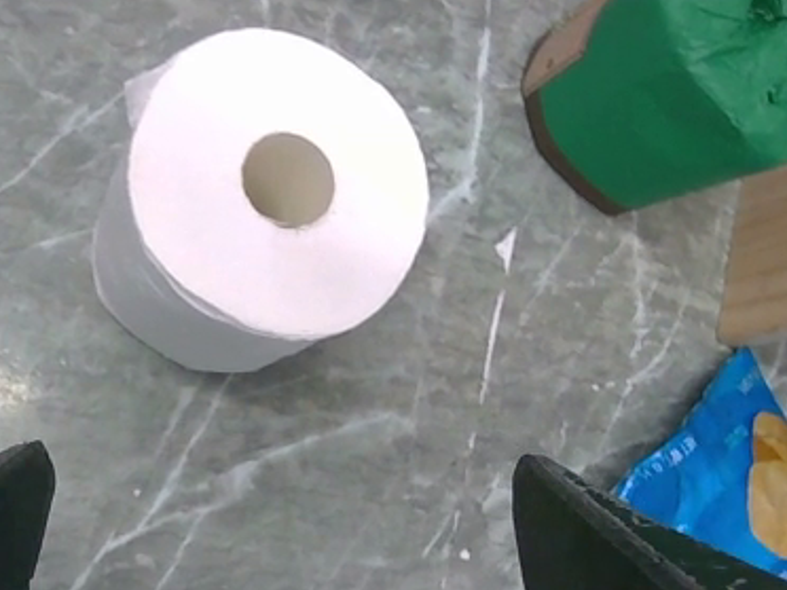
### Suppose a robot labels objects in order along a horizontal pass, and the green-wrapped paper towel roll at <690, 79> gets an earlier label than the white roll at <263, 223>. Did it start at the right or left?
right

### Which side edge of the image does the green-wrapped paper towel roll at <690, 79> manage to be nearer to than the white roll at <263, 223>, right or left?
right

